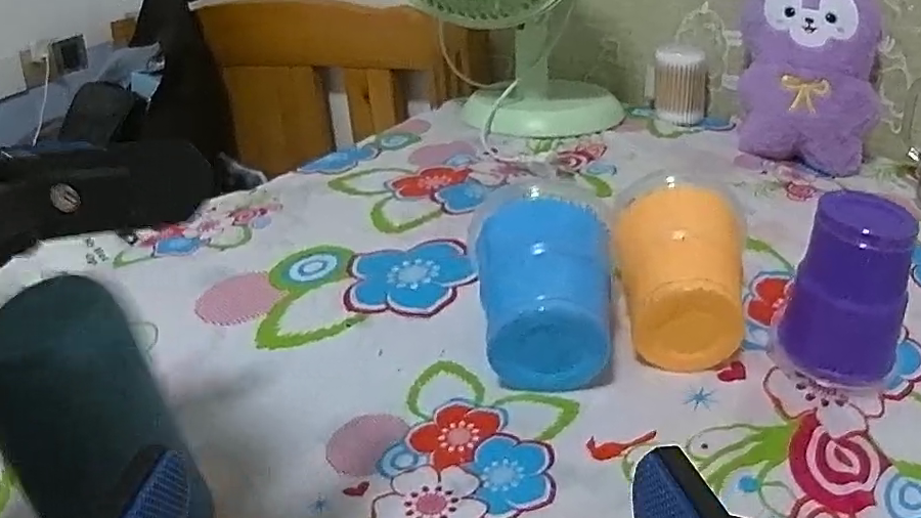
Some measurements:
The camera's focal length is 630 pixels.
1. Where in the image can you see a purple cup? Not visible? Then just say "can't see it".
(x=845, y=290)
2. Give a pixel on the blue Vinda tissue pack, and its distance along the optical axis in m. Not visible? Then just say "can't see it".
can't see it
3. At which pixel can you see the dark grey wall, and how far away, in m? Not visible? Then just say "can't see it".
can't see it
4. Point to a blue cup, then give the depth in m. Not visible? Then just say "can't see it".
(x=543, y=300), 0.254 metres
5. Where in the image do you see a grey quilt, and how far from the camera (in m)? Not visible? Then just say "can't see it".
can't see it
